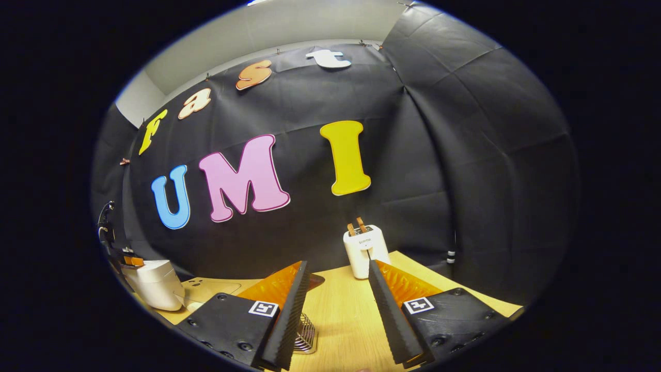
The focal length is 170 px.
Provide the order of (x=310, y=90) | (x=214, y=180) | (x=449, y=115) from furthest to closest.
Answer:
(x=310, y=90) > (x=214, y=180) > (x=449, y=115)

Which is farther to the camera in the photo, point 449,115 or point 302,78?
point 302,78

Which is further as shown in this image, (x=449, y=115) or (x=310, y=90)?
(x=310, y=90)

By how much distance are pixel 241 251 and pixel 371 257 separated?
0.51 m

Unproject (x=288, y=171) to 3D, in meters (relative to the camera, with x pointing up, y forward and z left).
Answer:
(0.078, 0.576, 0.157)

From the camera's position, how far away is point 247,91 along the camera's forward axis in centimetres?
58.1

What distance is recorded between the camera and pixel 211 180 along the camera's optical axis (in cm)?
53.1

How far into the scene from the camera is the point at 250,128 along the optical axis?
0.56 m

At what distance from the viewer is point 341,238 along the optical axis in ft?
2.06

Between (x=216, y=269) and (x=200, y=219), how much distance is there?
290mm

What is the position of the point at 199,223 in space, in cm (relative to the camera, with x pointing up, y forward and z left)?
(-15.6, 52.1, 56.4)

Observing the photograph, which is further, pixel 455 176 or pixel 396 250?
pixel 396 250

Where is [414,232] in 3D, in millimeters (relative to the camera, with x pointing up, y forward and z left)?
(-192, 592, -333)

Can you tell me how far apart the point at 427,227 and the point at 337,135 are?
0.54 metres

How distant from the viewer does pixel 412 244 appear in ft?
1.95

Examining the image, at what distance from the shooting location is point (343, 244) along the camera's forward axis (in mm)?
630

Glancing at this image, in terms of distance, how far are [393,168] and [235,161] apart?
0.60 meters

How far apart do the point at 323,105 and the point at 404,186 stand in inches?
19.11

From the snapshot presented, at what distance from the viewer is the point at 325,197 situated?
0.60m

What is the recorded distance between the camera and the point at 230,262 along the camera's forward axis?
0.56 meters

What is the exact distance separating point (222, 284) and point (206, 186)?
1.737 ft

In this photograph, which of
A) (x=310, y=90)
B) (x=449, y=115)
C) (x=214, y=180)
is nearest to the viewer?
(x=449, y=115)

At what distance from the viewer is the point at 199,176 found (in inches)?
20.66
